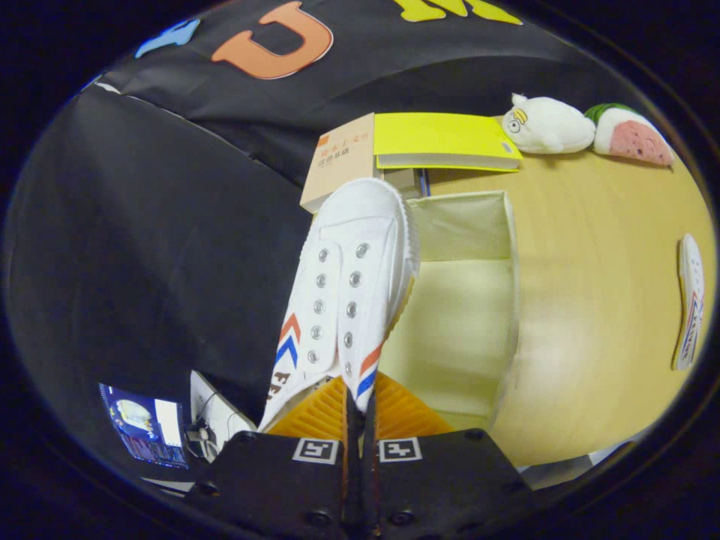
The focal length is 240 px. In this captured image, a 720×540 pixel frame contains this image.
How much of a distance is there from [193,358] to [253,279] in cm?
41.9

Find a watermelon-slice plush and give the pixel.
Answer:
(631, 135)

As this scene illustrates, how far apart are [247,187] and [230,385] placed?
87.0 cm

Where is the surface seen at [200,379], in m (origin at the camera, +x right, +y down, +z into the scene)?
(-0.593, 0.458, 0.657)

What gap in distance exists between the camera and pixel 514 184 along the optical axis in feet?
1.14

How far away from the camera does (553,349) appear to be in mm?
224

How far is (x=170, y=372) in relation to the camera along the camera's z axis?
0.58m

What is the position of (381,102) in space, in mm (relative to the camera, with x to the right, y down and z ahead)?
(57, -528, 502)

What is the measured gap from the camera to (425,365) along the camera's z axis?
0.32 metres

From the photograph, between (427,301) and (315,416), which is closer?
(315,416)

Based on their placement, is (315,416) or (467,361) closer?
(315,416)

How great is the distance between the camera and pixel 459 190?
16.18 inches

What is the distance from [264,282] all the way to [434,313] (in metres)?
0.68

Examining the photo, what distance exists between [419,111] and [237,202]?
0.67 meters

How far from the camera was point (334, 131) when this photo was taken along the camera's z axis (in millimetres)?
510

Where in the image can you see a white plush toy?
[546,124]

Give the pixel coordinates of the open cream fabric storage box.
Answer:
[508,255]

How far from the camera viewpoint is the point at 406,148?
1.161 ft

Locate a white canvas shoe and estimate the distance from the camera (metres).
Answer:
(348, 293), 0.130 metres

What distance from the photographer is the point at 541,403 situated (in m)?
0.20

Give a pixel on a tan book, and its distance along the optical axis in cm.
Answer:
(340, 153), 44.7 cm

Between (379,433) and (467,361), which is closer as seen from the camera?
(379,433)

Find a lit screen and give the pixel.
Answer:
(145,424)
